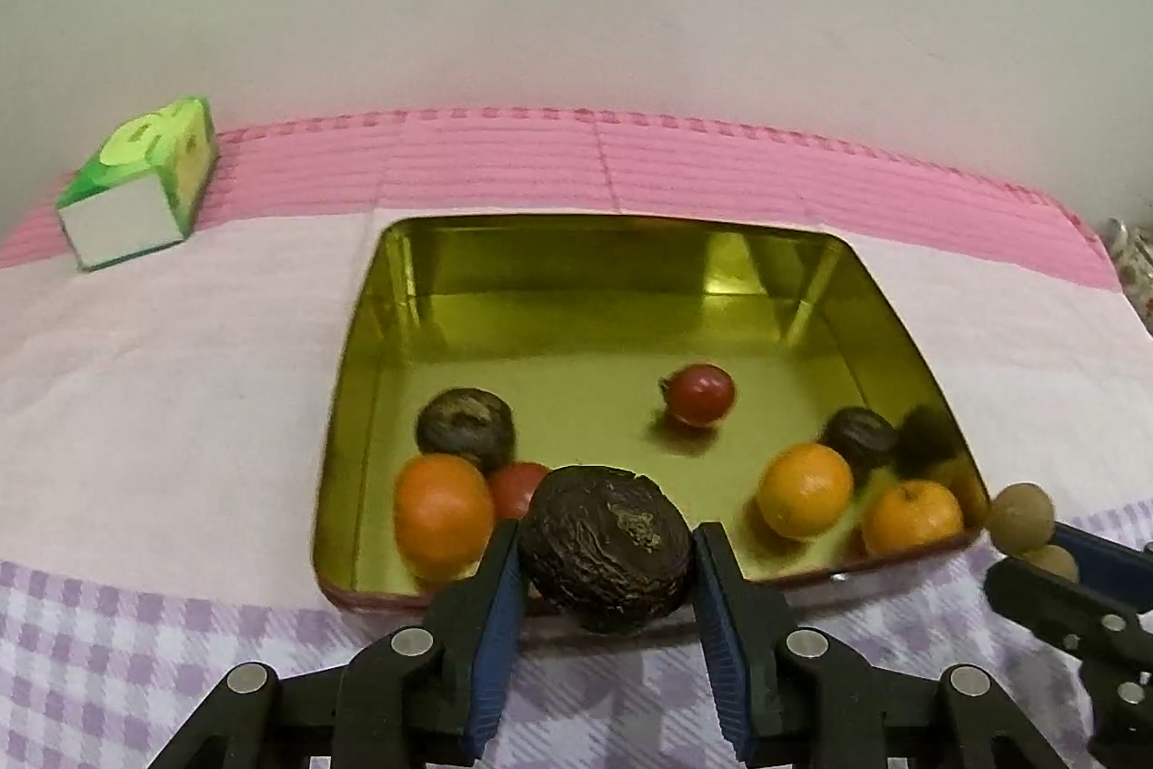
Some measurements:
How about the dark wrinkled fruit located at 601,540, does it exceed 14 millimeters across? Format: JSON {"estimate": true}
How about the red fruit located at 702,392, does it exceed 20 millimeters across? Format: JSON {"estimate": true}
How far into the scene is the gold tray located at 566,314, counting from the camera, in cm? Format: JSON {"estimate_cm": 27.8}
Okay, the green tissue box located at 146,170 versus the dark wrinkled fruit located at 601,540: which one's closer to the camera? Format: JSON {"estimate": "dark wrinkled fruit"}
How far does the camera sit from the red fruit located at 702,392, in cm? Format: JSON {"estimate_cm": 22.7}
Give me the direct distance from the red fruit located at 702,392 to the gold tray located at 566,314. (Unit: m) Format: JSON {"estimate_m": 0.087}
